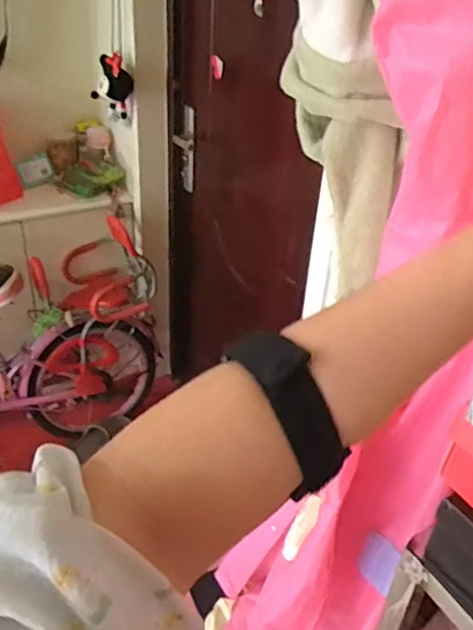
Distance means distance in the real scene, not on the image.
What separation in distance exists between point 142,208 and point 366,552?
4.347 ft

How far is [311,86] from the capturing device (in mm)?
826

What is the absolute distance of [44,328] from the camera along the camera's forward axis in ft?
5.76

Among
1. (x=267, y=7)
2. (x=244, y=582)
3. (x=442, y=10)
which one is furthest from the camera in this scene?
(x=267, y=7)

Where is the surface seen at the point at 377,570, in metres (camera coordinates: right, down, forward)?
(0.195, 0.355, 0.793)

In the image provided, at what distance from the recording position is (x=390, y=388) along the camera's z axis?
253 millimetres

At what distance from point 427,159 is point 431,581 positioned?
46.7cm

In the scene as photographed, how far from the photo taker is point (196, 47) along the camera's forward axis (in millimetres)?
1550

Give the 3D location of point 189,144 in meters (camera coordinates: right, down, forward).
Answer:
(-0.139, -0.504, 1.678)

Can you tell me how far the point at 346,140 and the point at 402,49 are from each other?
0.30 meters

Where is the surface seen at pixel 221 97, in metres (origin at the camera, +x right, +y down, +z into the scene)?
(-0.042, -0.593, 1.553)

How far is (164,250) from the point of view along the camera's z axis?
6.244 ft

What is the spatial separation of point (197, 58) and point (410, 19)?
1160 millimetres

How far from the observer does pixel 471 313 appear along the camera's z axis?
0.821ft

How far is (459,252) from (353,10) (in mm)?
582

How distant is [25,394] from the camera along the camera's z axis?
1.81m

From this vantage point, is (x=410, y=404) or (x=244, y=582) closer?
(x=410, y=404)

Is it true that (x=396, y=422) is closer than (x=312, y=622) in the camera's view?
Yes

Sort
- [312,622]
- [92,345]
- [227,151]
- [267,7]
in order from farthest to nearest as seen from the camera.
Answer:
[92,345] → [227,151] → [267,7] → [312,622]

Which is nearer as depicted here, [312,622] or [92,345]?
[312,622]

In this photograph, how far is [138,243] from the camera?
6.215ft

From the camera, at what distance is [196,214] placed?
178.4cm

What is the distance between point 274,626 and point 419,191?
0.62m
